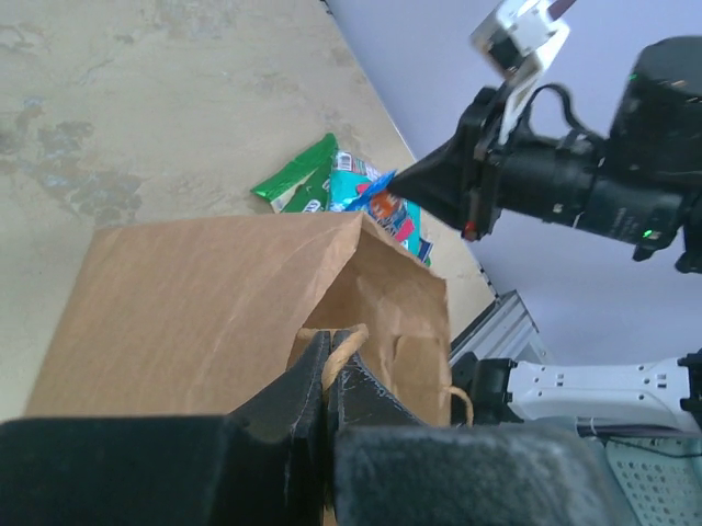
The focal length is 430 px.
> Which is more close to camera, the spot at (176, 460) or the spot at (409, 175)? Answer in JSON.
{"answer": "spot at (176, 460)"}
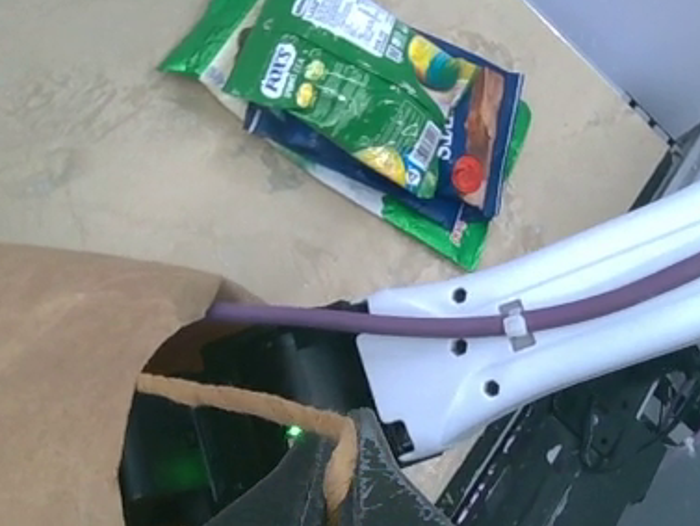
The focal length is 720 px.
> Which is more close to camera, the spot at (171, 437) or the spot at (158, 168)? Answer in JSON.
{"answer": "spot at (171, 437)"}
